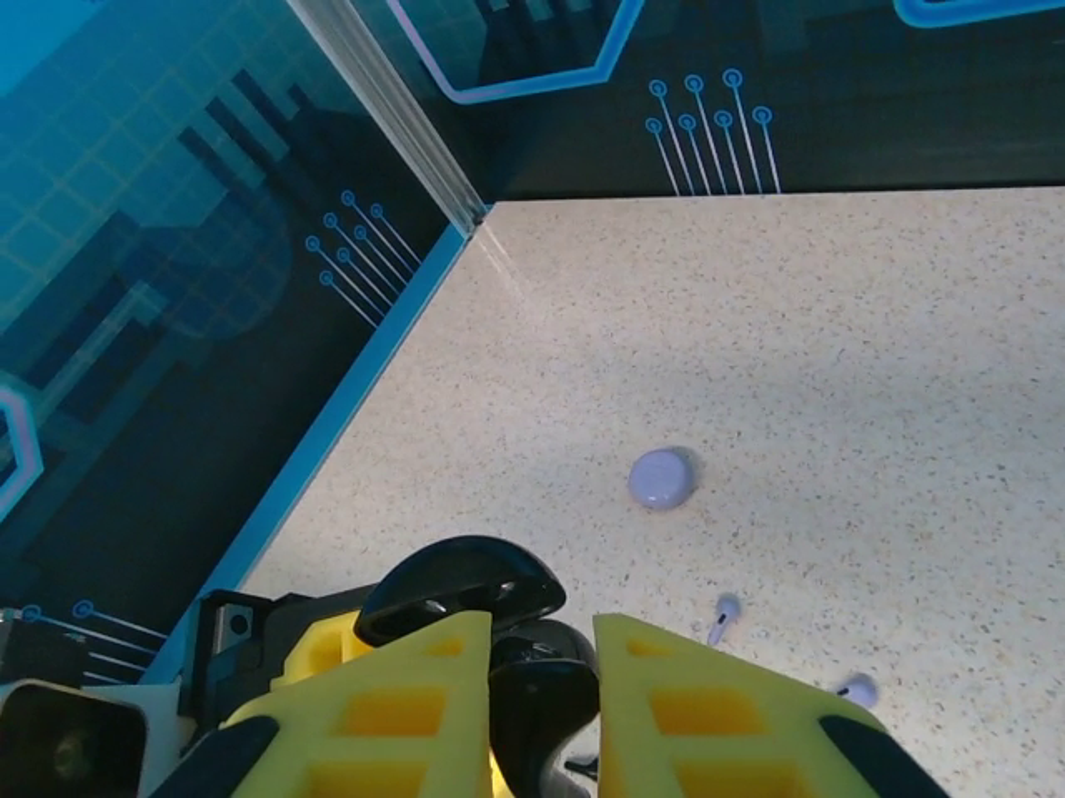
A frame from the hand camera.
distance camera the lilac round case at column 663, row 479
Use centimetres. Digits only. 49.7
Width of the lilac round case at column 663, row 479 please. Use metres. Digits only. 0.049
